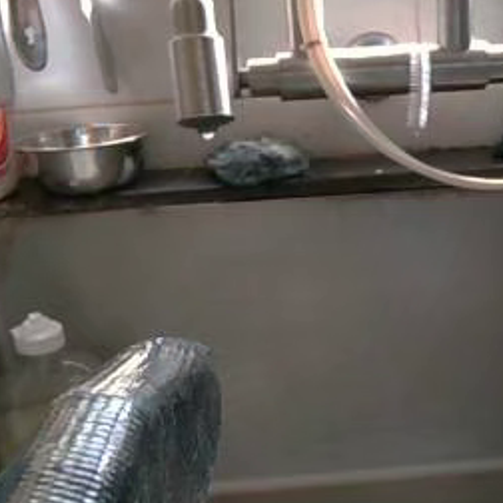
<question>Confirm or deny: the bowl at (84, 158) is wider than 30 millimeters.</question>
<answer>Yes</answer>
